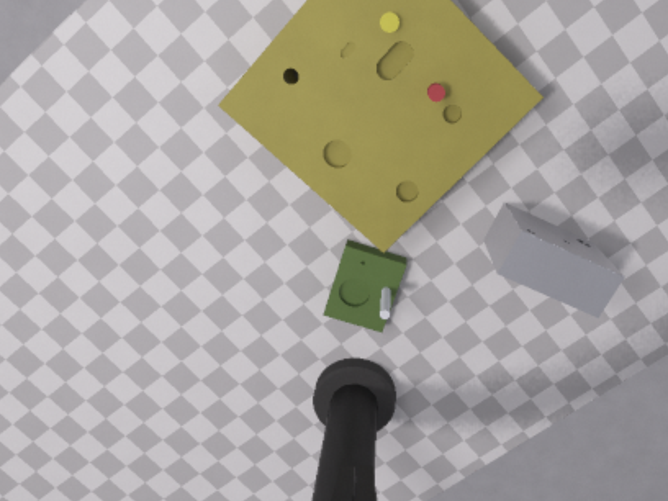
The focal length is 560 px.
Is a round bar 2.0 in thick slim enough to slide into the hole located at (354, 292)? nope
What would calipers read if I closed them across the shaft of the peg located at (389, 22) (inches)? 0.6
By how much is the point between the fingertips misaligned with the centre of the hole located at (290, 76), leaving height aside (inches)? 4.4
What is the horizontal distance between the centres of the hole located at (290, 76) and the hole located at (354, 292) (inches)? 8.6
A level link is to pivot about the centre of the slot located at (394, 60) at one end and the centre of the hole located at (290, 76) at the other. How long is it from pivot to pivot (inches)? 3.5
